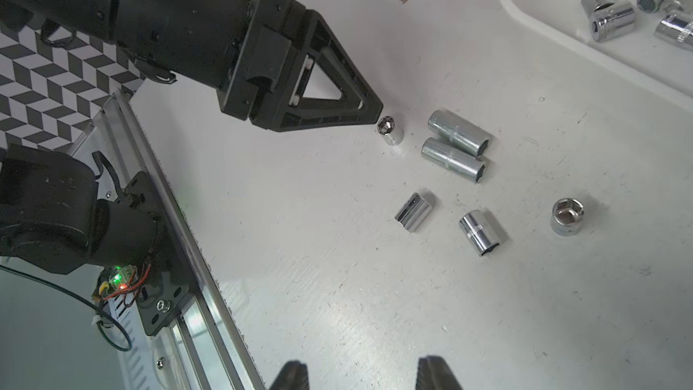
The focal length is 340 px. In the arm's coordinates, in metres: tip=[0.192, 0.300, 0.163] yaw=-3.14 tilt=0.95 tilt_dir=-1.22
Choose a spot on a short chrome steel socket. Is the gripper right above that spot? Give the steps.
Short chrome steel socket: at (686, 30)
Going straight down, the gripper lands at: (438, 349)
Error right in the picture ≈ 0.169 m
Error up in the picture ≈ 0.170 m
Picture right, in the arm's axes = (cos(yaw), sin(yaw)) = (cos(-3.14), sin(-3.14)) = (-1.000, -0.002)
Picture up, in the arm's axes = (-sin(yaw), cos(yaw)) = (0.002, -1.000)
Move = error right * picture right + error up * picture up = 0.169 * (-1.000, -0.002) + 0.170 * (0.002, -1.000) = (-0.169, -0.170) m
Target = tip + move = (0.192, 0.300) + (-0.169, -0.170) = (0.023, 0.130) m
Length of the move = sqrt((-0.169)^2 + (-0.170)^2) = 0.240 m
Lined up (within 0.02 m)? 0.240 >= 0.02, so no
